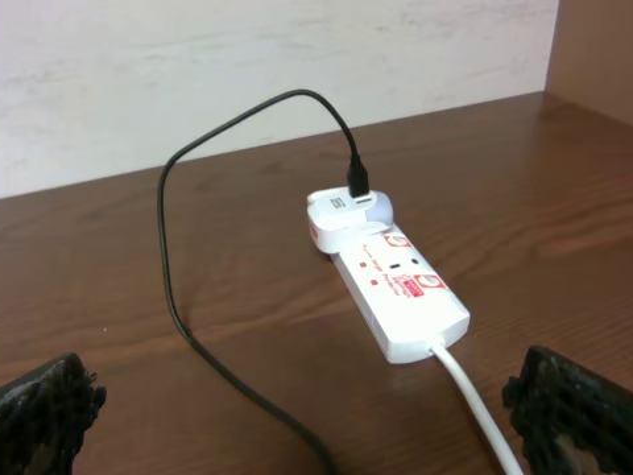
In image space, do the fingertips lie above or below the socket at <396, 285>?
Below.

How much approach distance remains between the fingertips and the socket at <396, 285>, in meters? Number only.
0.193

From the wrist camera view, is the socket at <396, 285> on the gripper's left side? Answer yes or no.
No.

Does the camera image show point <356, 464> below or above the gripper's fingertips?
Below.

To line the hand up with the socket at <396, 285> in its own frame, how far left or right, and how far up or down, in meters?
0.072 to the right / 0.089 down

